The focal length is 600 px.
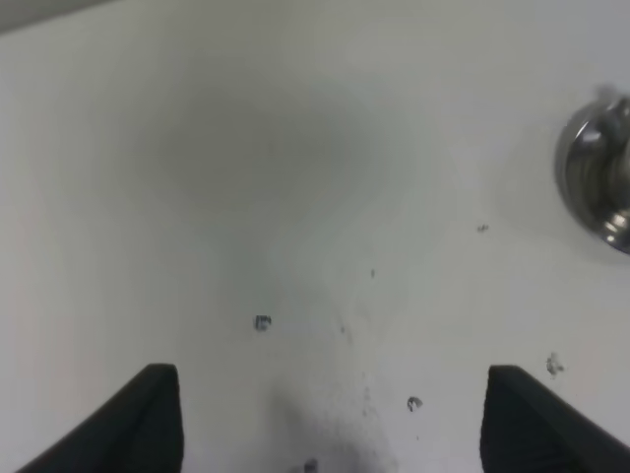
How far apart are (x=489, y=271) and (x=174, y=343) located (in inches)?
6.75

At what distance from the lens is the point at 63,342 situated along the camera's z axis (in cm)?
31.1

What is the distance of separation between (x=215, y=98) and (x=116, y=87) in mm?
55

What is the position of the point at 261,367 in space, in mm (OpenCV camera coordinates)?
(-27, 69, 311)

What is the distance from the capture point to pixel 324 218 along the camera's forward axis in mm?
326

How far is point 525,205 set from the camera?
13.04 inches

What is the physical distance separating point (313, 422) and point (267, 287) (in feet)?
0.239

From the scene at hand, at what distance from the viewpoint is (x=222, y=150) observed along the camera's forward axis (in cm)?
33.1

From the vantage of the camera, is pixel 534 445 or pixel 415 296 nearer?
pixel 534 445

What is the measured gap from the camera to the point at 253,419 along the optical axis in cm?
30.7

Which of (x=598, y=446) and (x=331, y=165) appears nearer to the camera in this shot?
(x=598, y=446)

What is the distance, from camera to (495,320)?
319 millimetres

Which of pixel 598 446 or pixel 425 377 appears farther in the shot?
pixel 425 377

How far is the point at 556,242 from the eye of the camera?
0.328 meters

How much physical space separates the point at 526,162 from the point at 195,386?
216 millimetres

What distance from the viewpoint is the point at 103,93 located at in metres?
0.335

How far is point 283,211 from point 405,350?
0.322ft

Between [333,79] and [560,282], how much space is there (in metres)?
0.167

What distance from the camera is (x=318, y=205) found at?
327 mm

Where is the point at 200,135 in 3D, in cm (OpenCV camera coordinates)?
(-6.3, -5.5, 33.3)

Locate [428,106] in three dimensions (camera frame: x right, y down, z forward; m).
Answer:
(0.065, -0.072, 0.340)
